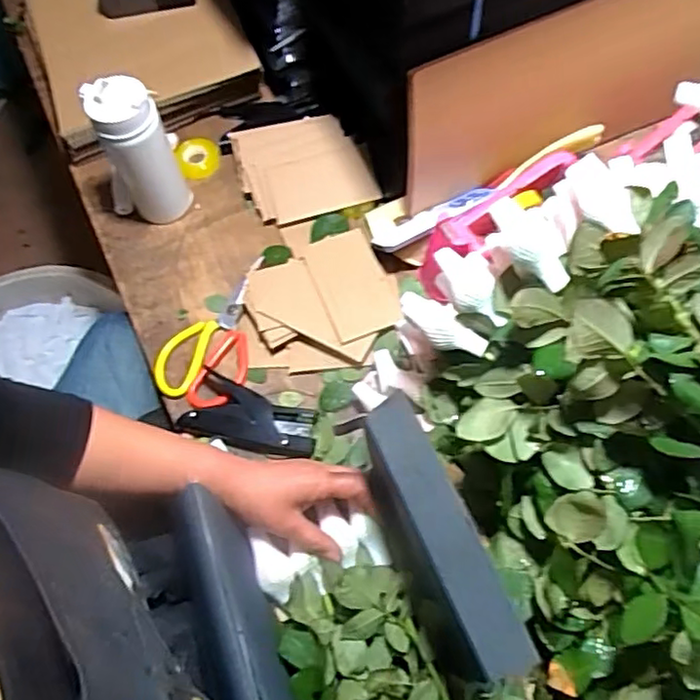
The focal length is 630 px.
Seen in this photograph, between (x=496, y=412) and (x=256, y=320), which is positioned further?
(x=256, y=320)

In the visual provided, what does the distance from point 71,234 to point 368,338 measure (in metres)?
1.615

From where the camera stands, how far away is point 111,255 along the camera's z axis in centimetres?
84.1

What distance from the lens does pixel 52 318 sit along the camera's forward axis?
1439 mm

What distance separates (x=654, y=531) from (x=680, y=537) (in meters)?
0.023

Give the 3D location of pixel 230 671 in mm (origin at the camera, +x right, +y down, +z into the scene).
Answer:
(-84, 227, 448)

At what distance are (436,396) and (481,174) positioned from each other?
13.38 inches

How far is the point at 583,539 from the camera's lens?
50.3 centimetres

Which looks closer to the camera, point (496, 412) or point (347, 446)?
point (496, 412)

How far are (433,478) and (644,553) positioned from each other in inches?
6.77

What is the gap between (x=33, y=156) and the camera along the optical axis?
2.234 metres

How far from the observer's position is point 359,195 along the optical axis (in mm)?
830

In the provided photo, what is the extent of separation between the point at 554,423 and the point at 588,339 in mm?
96

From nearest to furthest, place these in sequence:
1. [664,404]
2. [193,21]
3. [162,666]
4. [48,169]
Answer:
1. [162,666]
2. [664,404]
3. [193,21]
4. [48,169]

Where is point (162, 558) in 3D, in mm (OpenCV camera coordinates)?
(-166, 184, 561)

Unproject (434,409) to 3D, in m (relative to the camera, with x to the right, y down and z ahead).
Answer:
(0.083, 0.059, 0.624)

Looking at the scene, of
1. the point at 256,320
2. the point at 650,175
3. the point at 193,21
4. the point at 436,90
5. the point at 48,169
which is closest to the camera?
the point at 650,175

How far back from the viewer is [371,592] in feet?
1.826

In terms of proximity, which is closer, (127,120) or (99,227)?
(127,120)

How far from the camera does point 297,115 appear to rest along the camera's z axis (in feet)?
3.016

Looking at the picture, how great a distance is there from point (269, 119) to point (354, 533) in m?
0.619

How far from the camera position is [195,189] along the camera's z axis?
0.879 m

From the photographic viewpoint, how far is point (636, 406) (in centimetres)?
48.2
